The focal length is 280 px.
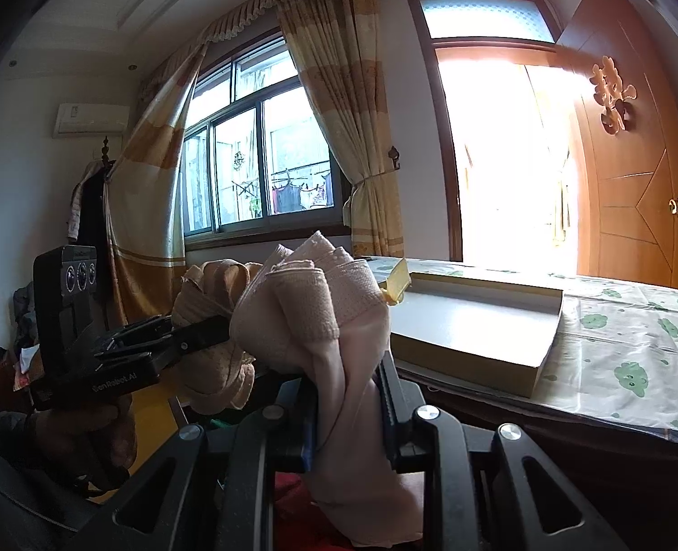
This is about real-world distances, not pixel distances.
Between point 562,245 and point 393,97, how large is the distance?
2255 millimetres

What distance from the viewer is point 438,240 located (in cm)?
132.8

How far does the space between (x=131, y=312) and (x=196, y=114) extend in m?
1.734

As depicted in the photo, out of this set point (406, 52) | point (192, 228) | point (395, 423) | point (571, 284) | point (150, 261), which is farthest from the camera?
point (192, 228)

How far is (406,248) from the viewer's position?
4.598ft

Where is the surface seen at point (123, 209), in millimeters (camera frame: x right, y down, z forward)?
(-1533, -491, 1503)

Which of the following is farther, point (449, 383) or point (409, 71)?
point (409, 71)

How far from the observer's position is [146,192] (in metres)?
1.591

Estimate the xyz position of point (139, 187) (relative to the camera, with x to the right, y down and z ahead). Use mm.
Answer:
(-1441, -654, 1557)

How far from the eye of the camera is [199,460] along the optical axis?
0.177ft

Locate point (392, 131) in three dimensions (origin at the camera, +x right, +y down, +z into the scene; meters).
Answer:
(0.272, -0.743, 1.281)

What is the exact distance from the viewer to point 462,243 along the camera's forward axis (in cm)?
128.6

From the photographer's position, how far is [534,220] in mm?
2245

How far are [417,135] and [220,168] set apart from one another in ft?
4.958

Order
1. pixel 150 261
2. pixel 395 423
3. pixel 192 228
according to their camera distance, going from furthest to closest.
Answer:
pixel 192 228
pixel 150 261
pixel 395 423

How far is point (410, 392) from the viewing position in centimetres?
8.5

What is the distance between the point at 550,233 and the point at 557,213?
23.3cm

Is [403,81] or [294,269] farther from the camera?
[403,81]

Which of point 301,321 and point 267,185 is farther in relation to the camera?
point 267,185

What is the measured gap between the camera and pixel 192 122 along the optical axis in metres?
1.955

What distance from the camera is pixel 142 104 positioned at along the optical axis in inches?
57.20

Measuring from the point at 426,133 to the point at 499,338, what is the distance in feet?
4.107

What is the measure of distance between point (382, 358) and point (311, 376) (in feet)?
0.085
